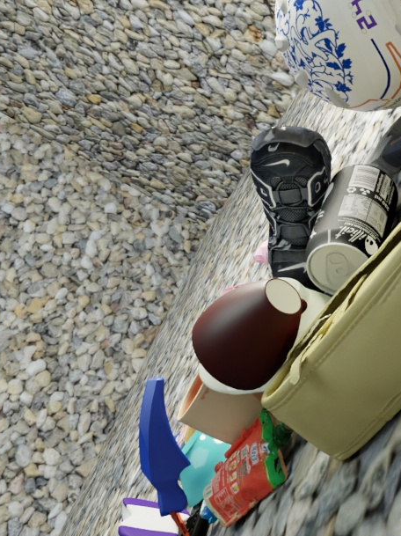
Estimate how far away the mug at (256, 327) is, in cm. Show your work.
Edges: (289, 282), (211, 376)
Real span ≈ 10.9 cm
Span in pixels = √((289 − 211)² + (376 − 282)²) = 122 px
Focal length ≈ 810 px
Depth = focal length × real span ÷ span in pixels = 810 × 10.9 ÷ 122 = 72.4 cm
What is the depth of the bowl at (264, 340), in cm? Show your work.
Edges: (289, 277), (212, 385)
Real span ≈ 13.6 cm
Span in pixels = √((289 − 212)² + (385 − 277)²) = 133 px
Depth = focal length × real span ÷ span in pixels = 810 × 13.6 ÷ 133 = 82.8 cm
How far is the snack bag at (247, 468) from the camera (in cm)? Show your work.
Edges: (289, 428), (212, 515)
Real span ≈ 11.9 cm
Span in pixels = √((289 − 212)² + (515 − 428)²) = 116 px
Depth = focal length × real span ÷ span in pixels = 810 × 11.9 ÷ 116 = 83.1 cm
